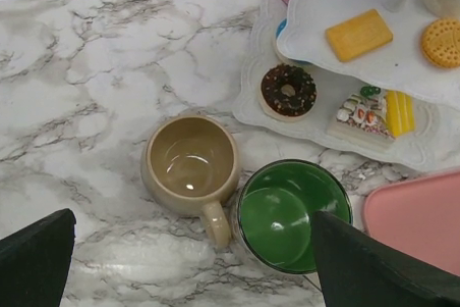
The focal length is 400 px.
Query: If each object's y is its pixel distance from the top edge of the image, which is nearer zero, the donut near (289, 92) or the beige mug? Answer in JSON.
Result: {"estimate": "the donut"}
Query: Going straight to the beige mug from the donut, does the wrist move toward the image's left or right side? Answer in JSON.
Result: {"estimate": "left"}
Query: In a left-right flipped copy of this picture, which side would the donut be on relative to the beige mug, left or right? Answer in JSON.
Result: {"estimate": "left"}
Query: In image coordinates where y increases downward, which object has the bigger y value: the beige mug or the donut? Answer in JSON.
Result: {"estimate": "the beige mug"}
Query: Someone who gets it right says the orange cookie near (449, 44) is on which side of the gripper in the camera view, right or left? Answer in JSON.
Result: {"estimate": "right"}
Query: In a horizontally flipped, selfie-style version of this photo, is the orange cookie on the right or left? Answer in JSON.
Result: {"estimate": "left"}
